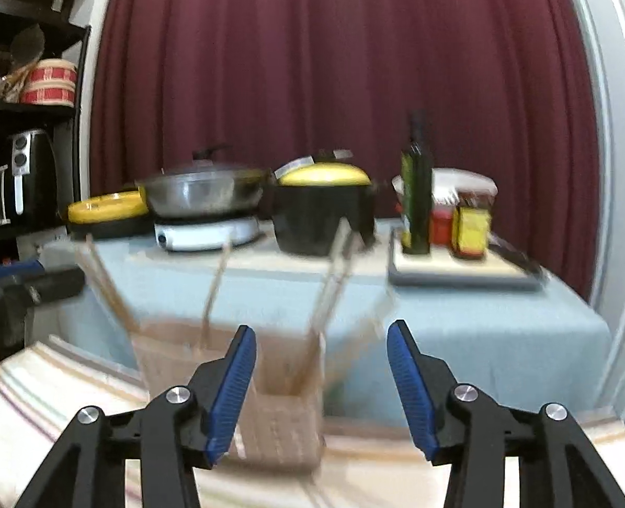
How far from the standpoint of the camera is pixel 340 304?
1.612ft

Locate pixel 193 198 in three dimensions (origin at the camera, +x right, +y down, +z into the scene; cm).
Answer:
(-23.8, -11.0, 60.3)

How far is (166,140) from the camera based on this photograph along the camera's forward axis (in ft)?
3.431

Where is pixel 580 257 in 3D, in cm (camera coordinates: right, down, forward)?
(71.0, 0.9, 63.3)

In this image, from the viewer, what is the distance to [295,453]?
263mm

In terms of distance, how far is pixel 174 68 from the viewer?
939 mm

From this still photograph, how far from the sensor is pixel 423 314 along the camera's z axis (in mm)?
446

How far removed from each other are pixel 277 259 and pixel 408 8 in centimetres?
85.1

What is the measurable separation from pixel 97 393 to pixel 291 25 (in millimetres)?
1104

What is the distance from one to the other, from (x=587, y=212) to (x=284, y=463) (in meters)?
0.877

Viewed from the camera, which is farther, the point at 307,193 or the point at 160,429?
the point at 307,193

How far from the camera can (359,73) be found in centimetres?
82.6

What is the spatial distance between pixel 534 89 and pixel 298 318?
0.851 meters

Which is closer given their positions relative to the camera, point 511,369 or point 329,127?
point 511,369

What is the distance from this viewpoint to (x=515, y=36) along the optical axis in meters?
0.636

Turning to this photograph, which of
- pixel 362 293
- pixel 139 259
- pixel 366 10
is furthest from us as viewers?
pixel 366 10

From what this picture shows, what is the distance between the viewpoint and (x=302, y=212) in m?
0.601

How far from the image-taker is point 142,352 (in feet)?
0.872

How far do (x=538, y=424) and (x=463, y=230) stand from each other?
1.626 feet

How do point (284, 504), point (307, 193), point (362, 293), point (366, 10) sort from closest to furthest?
point (284, 504)
point (362, 293)
point (307, 193)
point (366, 10)

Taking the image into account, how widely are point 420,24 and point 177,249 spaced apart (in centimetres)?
92.9

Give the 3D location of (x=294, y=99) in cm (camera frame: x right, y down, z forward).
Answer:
(-5.9, -49.1, 93.9)
